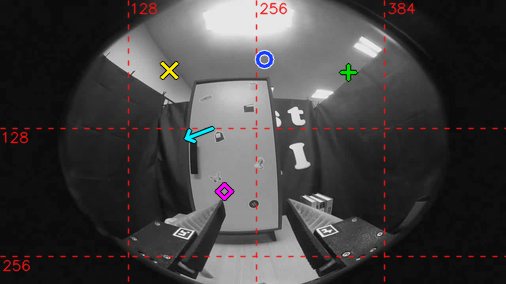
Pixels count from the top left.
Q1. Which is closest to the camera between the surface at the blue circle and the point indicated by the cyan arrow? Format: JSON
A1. {"value": "point indicated by the cyan arrow"}

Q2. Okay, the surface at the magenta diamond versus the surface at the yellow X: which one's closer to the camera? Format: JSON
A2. {"value": "surface at the magenta diamond"}

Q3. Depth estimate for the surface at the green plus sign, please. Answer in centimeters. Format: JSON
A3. {"value_cm": 170.4}

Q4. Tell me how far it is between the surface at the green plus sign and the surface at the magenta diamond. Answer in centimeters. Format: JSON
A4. {"value_cm": 308.9}

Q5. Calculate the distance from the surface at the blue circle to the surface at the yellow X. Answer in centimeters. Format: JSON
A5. {"value_cm": 170.5}

